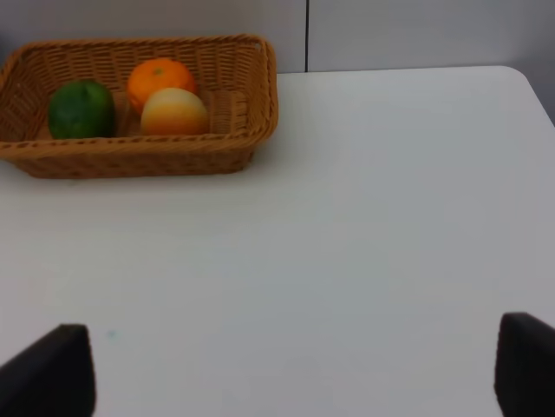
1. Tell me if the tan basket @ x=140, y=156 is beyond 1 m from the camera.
no
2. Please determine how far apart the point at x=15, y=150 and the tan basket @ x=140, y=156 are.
0.110 m
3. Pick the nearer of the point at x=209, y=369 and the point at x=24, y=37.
the point at x=209, y=369
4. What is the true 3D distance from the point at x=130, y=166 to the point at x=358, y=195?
0.232 m
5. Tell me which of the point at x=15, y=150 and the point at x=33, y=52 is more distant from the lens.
the point at x=33, y=52
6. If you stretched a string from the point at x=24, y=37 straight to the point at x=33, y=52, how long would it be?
0.039 m
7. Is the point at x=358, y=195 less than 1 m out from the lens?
yes
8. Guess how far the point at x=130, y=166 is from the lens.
0.528 m
